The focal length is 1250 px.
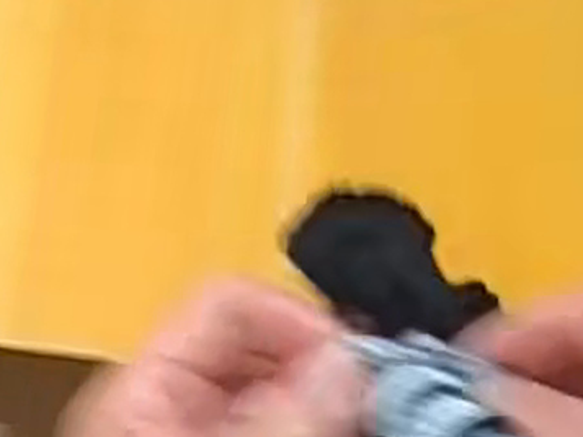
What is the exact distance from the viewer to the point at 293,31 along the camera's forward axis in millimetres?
383

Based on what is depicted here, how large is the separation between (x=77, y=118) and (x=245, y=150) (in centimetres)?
5.1

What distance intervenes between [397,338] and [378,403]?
0.02 metres

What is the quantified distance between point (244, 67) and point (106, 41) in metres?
0.04

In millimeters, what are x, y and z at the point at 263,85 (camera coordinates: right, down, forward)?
(-8, -40, 377)

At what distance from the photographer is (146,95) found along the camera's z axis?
0.37 m

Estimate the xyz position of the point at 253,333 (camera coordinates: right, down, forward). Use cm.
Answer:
(-0.9, 2.8, 30.4)

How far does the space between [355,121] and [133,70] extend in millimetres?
71

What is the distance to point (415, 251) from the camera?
1.087ft

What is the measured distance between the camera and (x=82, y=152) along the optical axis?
1.194ft

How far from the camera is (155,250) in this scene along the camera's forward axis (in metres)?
0.36

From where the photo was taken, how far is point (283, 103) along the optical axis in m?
0.38

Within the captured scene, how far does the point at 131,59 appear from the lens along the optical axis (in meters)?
0.37

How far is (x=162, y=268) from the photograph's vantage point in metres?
0.35

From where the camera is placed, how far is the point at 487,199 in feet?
1.27

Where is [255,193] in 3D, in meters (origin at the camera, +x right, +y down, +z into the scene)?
(-0.011, -0.007, 0.367)

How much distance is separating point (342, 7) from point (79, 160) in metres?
0.10

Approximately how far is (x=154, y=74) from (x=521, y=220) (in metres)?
0.12
